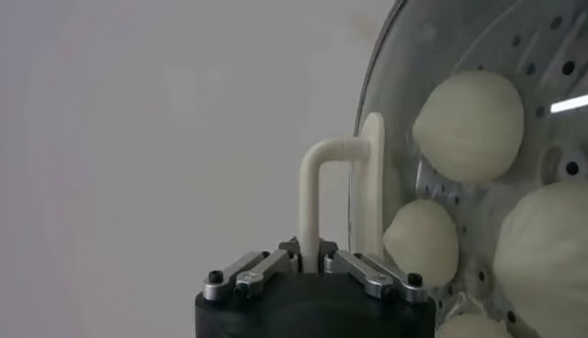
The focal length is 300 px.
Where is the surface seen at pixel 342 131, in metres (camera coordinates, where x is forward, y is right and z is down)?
(0.516, 0.080, -0.065)

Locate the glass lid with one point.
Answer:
(387, 129)

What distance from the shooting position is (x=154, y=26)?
505 millimetres

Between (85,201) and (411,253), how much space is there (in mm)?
481

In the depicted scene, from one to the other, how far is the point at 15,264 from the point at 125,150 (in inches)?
9.25

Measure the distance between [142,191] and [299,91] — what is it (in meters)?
0.305

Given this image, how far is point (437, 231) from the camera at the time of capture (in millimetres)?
264

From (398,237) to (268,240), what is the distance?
26.4 cm

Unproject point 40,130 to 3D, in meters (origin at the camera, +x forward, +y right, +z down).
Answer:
(0.477, -0.406, -0.063)

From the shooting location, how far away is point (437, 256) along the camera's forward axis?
10.50 inches

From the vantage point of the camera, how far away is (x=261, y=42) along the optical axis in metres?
0.517

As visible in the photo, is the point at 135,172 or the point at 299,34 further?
the point at 299,34

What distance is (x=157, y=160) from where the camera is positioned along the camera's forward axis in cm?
48.7

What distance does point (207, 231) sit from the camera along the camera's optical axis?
486 millimetres

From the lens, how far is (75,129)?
48.2 centimetres

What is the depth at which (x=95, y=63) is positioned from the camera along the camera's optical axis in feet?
1.620
